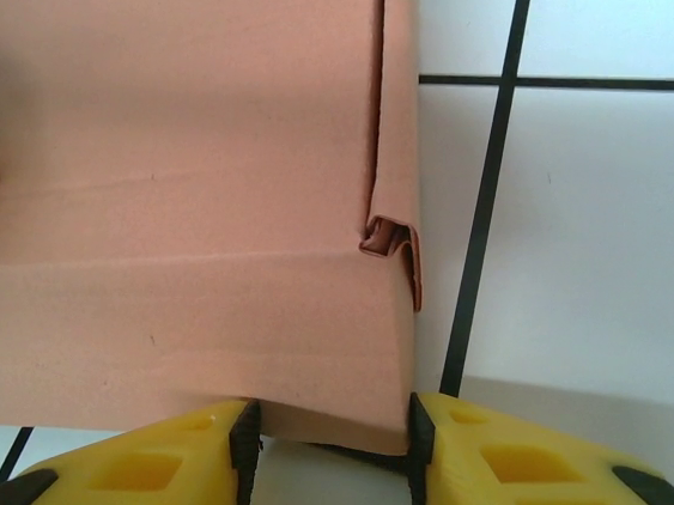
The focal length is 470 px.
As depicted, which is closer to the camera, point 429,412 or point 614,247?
point 429,412

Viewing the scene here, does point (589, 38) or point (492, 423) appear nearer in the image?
point (492, 423)

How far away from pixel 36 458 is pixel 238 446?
0.070 meters

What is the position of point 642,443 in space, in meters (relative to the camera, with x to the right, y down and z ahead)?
(0.055, 0.034, 0.086)

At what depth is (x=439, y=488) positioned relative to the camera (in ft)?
0.238

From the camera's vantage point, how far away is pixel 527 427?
0.247 feet

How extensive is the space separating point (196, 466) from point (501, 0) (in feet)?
0.483

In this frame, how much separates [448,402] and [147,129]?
94mm

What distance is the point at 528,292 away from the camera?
0.103m

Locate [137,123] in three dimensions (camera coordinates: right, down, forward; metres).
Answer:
(-0.051, -0.033, 0.119)

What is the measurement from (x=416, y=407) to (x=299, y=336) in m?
0.025

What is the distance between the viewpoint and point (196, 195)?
0.104m

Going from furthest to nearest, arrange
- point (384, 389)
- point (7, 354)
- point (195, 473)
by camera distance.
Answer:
point (7, 354), point (384, 389), point (195, 473)

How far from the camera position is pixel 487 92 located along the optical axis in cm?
12.8

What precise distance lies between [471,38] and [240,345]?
0.109 meters

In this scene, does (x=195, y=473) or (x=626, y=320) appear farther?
(x=626, y=320)

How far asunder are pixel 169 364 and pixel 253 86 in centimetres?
6.7

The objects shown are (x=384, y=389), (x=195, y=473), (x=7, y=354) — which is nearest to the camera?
(x=195, y=473)

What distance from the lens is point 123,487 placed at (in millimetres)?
69

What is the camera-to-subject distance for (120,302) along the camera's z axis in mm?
102

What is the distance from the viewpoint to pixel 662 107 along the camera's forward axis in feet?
0.374

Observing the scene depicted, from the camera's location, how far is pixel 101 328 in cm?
10.3

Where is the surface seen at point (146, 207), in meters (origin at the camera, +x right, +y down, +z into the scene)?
(-0.044, -0.010, 0.107)
